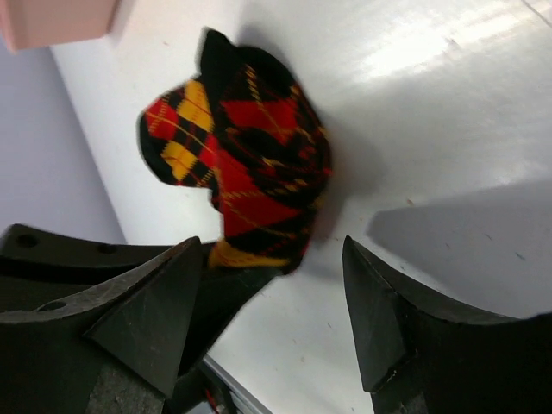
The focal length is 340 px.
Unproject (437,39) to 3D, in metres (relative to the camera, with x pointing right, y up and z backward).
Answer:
(0.047, 0.051, -0.103)

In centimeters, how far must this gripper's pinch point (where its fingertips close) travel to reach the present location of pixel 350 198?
4.3

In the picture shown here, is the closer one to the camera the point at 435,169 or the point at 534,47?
the point at 534,47

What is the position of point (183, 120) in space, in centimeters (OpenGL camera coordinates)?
(-6.4, 5.5, -21.7)

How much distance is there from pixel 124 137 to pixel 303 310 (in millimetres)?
330

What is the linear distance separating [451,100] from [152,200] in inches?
15.32

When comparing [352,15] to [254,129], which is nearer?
[352,15]

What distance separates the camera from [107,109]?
447 mm

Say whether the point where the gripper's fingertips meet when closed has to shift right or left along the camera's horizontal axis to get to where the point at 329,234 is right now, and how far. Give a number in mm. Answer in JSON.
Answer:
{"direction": "right", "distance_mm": 29}

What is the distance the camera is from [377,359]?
0.306 ft

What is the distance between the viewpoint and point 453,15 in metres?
0.10

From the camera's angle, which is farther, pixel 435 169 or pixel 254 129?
pixel 254 129

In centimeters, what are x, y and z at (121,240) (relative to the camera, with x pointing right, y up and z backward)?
(-34.7, -7.5, -72.3)

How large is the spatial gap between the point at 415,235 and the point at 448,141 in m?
0.04

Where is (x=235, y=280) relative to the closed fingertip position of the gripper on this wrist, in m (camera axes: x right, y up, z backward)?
(-0.018, -0.018, -0.015)

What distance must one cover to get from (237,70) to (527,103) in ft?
0.37

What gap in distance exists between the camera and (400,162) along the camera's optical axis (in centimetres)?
12.8

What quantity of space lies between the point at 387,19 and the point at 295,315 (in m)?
0.19

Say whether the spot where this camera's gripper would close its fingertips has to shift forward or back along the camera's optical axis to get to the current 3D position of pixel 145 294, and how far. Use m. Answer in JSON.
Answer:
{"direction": "back", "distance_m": 0.058}

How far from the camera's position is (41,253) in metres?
0.15

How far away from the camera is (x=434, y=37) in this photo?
4.07 inches

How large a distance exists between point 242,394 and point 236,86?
382 mm

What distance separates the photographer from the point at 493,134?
0.10 meters

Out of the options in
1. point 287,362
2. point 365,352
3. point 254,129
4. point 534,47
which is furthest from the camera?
point 287,362

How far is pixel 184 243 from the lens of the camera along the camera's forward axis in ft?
0.45

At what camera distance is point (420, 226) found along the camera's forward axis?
0.13m

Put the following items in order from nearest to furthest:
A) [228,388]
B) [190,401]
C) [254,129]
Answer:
[254,129]
[228,388]
[190,401]
